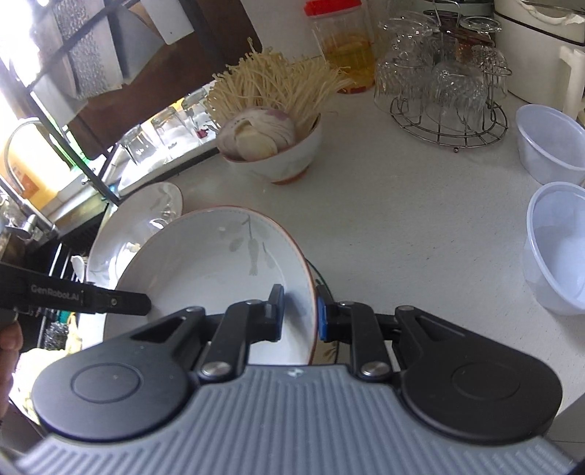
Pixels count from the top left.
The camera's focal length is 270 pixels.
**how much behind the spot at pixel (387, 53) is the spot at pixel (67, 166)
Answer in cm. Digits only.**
35.1

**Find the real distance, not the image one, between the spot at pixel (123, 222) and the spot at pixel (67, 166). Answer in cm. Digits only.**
53.9

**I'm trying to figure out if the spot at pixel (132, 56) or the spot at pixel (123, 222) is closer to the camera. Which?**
spot at pixel (132, 56)

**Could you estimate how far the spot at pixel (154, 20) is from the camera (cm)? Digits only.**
23.4

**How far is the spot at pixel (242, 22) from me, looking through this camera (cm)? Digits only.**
32.6

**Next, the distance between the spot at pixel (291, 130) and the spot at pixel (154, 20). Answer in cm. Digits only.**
24.6

